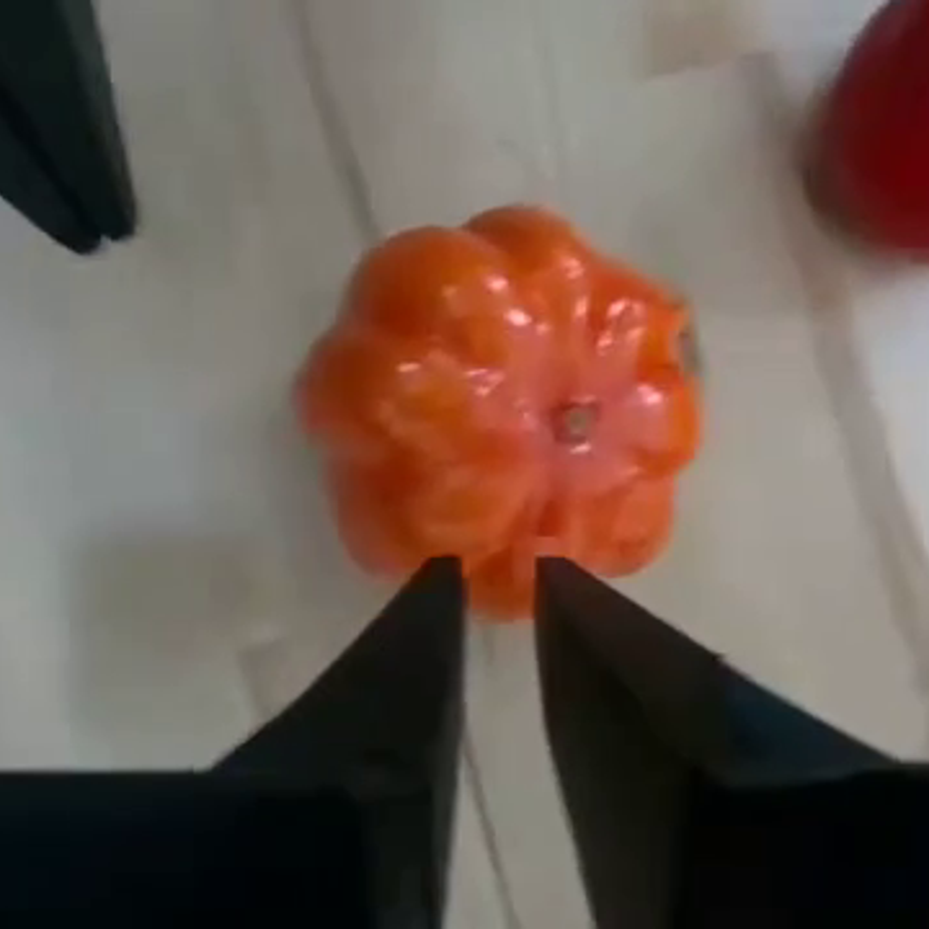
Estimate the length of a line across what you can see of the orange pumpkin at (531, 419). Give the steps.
Real span ≈ 7.0 cm
Opposite edges: (321, 338), (675, 474)
Apparent span = √((675 − 321)² + (474 − 338)²) = 379 px
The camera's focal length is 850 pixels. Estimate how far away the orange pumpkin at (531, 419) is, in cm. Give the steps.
Distance from the camera = focal length × real span / apparent span = 850 × 7.0 / 379 = 15.7 cm
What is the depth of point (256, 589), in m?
0.197
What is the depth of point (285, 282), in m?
0.201
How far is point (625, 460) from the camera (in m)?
0.153
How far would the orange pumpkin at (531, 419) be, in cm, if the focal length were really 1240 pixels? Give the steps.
Distance from the camera = focal length × real span / apparent span = 1240 × 7.0 / 379 = 22.9 cm
